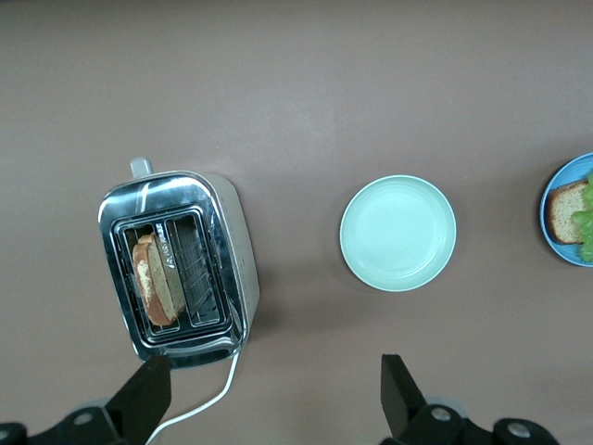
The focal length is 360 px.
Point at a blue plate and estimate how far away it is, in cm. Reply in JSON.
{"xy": [579, 167], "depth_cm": 60.5}
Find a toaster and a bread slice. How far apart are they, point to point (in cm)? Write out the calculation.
Toaster: pixel (190, 210), depth ≈ 43.1 cm
Bread slice: pixel (565, 199), depth ≈ 60.0 cm
Gap across the image ≈ 58.1 cm
Depth gap = 60.0 - 43.1 = 16.9 cm
Straight-line distance = sqrt(gap across the image^2 + depth gap^2) = sqrt(58.1^2 + 16.9^2) = 60.5 cm
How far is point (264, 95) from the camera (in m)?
0.592
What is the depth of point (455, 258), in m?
0.634
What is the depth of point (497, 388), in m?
0.667
